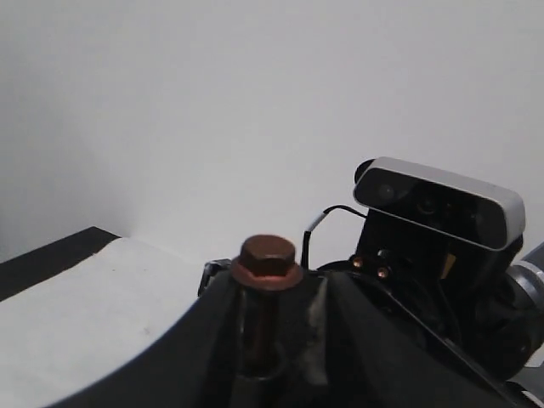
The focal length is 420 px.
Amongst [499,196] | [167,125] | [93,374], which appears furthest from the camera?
[167,125]

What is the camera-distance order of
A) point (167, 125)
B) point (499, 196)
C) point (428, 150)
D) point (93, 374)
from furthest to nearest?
point (167, 125) > point (428, 150) > point (93, 374) > point (499, 196)

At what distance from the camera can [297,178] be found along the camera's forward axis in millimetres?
660

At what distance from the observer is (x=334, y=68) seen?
58.7cm

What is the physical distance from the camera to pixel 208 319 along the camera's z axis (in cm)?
8.8

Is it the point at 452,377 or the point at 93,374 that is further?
the point at 93,374

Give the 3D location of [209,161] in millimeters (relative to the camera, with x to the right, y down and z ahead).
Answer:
(-106, -40, 703)

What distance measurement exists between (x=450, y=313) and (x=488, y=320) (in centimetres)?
4.3

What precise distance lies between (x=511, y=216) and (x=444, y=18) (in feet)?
1.377

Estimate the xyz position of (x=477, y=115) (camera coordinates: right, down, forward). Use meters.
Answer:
(0.264, -0.091, 0.546)

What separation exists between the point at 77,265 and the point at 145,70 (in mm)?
338

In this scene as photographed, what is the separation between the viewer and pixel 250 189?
69.5 cm

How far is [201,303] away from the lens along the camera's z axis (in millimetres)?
95

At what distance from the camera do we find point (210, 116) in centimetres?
67.6

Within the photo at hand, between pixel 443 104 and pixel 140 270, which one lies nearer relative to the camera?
pixel 443 104

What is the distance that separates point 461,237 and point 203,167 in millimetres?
555

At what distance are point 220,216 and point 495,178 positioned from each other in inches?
16.74

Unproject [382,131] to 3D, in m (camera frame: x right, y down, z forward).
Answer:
(0.155, -0.077, 0.592)

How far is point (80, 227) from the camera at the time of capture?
0.842 m

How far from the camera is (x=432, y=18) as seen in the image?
529mm

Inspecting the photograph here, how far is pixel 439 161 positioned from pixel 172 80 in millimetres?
426

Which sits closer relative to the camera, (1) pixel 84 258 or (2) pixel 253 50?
(2) pixel 253 50

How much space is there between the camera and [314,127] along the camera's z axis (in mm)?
624
